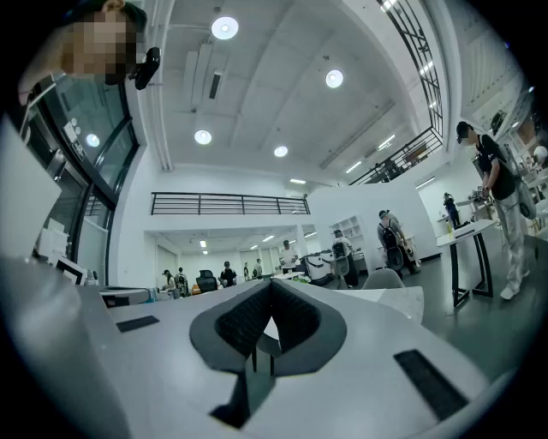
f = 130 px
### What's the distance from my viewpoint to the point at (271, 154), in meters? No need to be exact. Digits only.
6.28

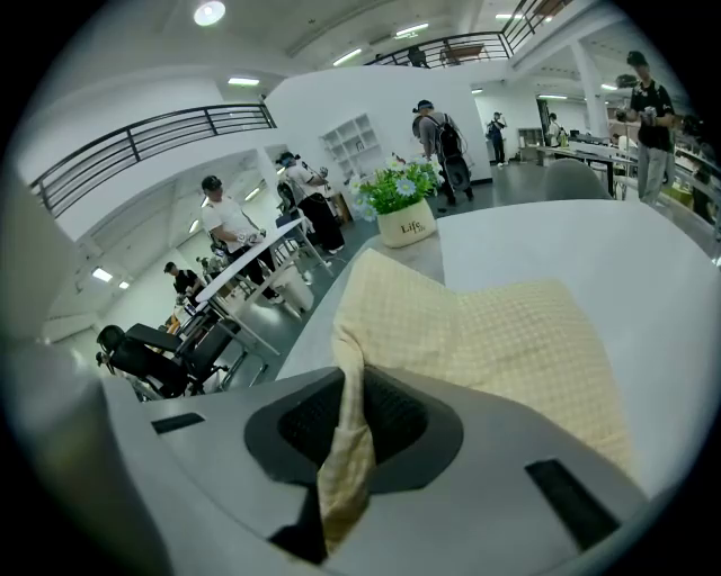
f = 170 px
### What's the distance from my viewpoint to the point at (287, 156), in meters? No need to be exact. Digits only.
1.76

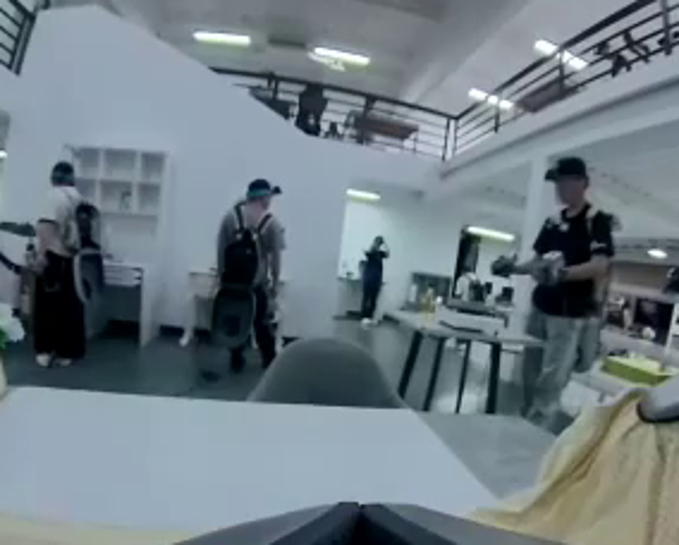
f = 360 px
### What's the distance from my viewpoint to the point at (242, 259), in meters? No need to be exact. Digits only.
2.64

